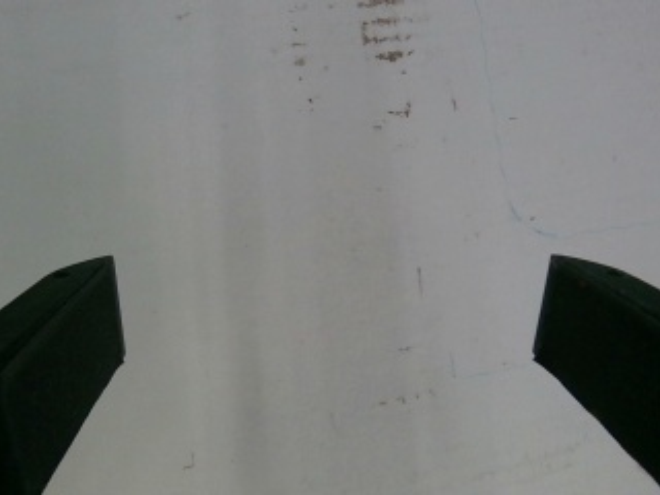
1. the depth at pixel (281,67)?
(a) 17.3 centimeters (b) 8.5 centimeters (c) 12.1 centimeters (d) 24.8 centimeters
(d) 24.8 centimeters
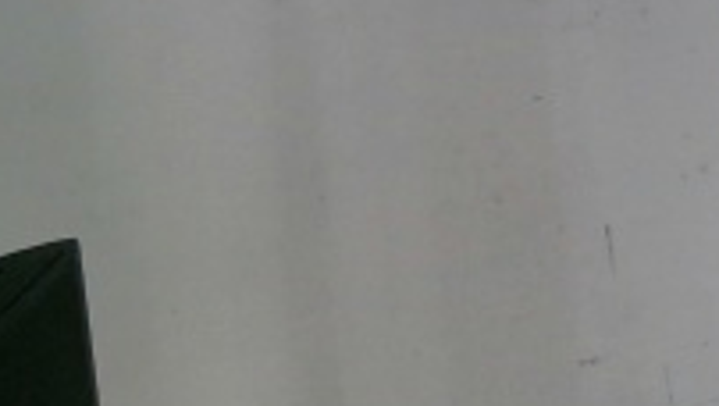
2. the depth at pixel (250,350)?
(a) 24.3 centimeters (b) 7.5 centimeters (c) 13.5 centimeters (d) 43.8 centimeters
(a) 24.3 centimeters
